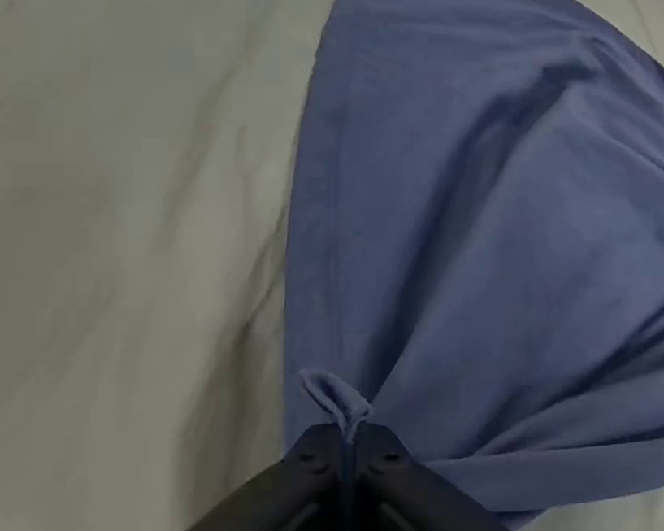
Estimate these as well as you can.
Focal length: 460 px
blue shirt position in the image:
<540, 215>
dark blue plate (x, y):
dark blue plate not found
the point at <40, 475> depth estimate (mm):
119
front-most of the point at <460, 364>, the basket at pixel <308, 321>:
not in frame
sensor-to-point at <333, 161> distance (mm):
198
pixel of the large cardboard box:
large cardboard box not found
